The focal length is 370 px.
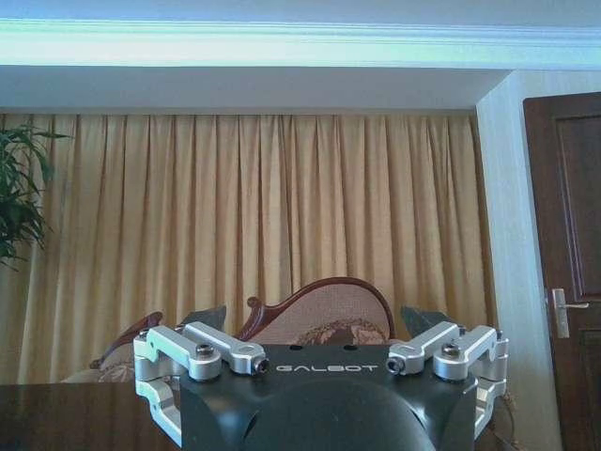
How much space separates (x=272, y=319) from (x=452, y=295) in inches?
56.79

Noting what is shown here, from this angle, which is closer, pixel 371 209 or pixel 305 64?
pixel 305 64

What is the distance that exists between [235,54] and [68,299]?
2.030 meters

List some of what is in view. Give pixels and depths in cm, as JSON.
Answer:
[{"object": "dark door", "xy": [567, 272], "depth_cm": 181.0}]

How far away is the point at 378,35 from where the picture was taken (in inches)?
82.60

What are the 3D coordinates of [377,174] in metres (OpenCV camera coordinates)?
(0.622, -0.416, 2.853)

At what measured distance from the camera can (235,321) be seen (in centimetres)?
260.6

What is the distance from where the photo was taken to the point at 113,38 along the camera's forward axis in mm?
2046

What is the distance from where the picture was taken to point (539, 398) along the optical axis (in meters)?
1.910

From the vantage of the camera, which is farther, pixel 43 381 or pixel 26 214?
pixel 43 381

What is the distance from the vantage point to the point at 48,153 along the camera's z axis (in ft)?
8.975

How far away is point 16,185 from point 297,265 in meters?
1.846

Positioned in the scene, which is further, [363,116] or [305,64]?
[363,116]

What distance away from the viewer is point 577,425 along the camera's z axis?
1.713 metres

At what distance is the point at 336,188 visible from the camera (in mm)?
2816

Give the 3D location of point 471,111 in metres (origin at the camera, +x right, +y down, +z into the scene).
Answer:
(1.384, -0.923, 2.890)

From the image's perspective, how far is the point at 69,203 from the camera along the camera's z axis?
2.696 meters

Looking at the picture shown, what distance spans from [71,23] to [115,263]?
1.532 meters
